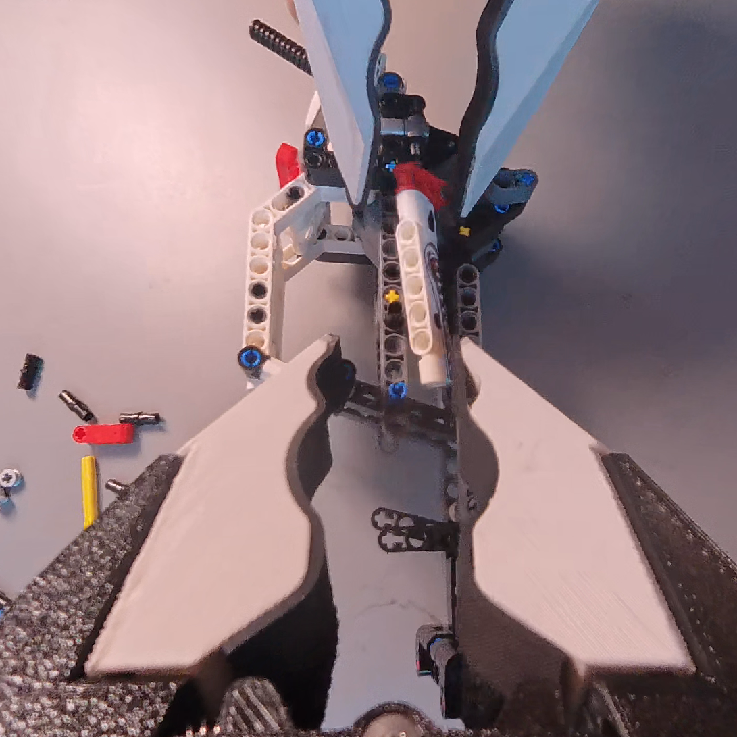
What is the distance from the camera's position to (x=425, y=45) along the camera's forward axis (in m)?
0.254

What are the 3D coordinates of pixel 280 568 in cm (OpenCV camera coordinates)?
(-1.2, 2.7, 7.4)

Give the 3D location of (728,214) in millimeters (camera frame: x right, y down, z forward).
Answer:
(148, -62, 215)

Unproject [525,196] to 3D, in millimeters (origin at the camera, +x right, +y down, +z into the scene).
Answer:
(53, -56, 180)

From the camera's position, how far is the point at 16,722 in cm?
5.8

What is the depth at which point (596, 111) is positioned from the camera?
0.234 metres

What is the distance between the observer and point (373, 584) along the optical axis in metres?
0.210

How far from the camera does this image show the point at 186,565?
0.075m

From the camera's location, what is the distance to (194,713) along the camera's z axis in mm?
60

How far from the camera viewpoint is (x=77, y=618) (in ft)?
0.226

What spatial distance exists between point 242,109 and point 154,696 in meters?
0.257

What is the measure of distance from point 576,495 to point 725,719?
35mm

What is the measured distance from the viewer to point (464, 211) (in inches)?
6.71

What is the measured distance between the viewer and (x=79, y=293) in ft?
0.849
